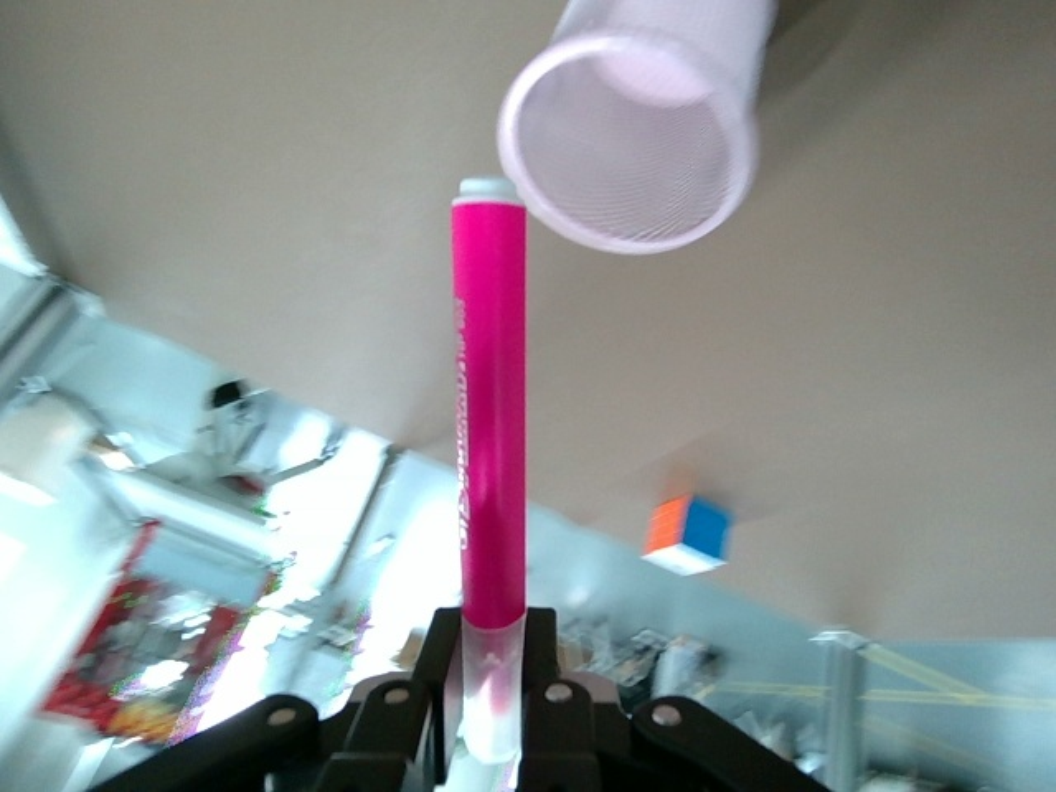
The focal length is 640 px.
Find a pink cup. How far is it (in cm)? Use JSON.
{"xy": [636, 139], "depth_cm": 28.2}
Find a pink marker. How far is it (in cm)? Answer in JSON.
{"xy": [490, 429], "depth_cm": 12.3}
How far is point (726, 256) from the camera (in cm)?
37.8
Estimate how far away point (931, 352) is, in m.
0.396
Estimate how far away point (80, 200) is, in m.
0.524
